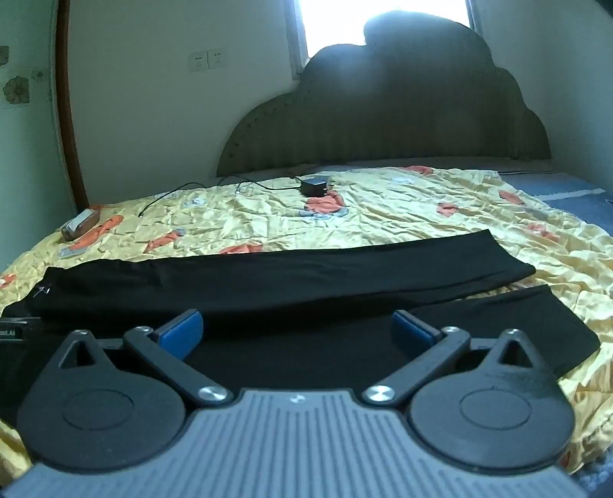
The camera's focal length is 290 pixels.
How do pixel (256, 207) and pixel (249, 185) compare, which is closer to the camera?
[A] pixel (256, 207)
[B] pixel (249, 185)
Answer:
A
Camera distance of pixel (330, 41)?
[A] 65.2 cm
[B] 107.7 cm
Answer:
B
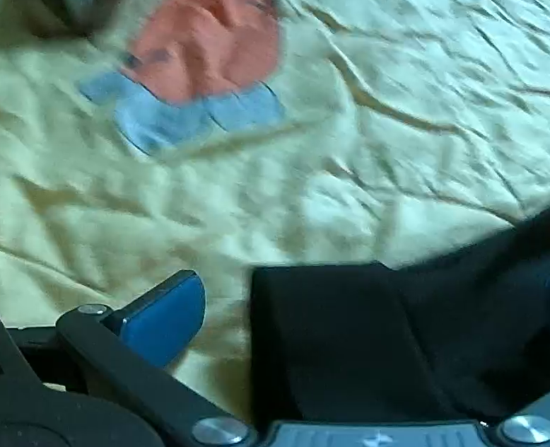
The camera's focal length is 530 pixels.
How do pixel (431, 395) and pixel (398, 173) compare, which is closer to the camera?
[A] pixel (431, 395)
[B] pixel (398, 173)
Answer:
A
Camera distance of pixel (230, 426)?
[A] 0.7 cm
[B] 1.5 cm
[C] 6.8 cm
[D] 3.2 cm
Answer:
C
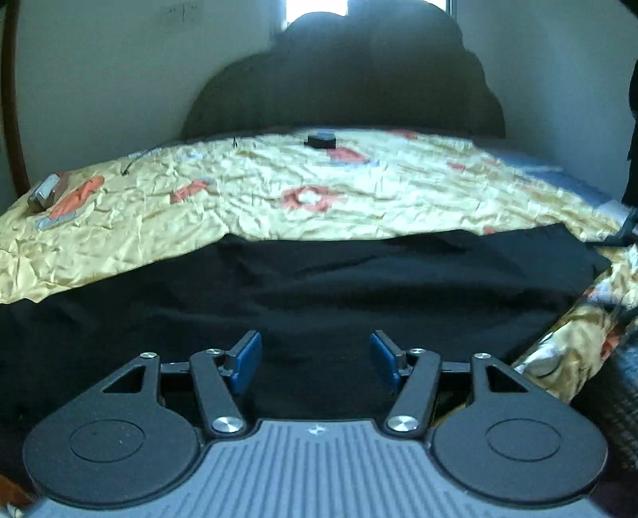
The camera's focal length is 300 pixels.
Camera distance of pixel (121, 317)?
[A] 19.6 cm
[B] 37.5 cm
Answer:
A
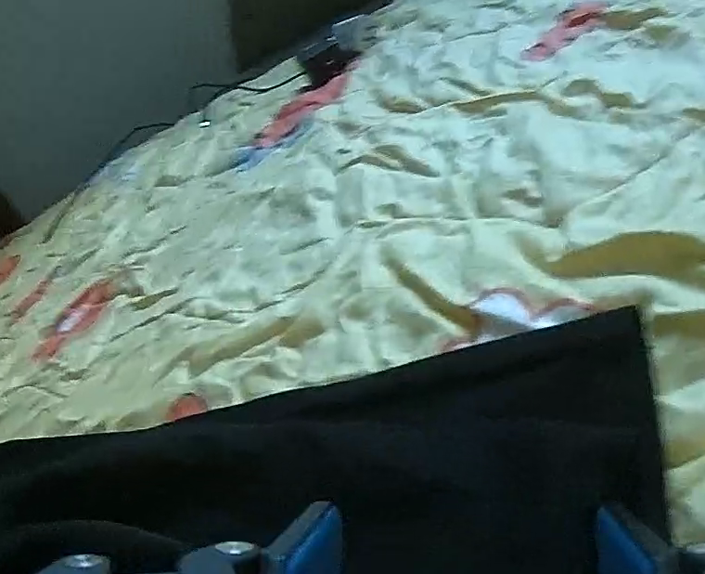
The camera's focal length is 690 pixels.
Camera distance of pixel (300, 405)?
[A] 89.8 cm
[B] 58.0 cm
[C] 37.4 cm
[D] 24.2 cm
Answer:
D
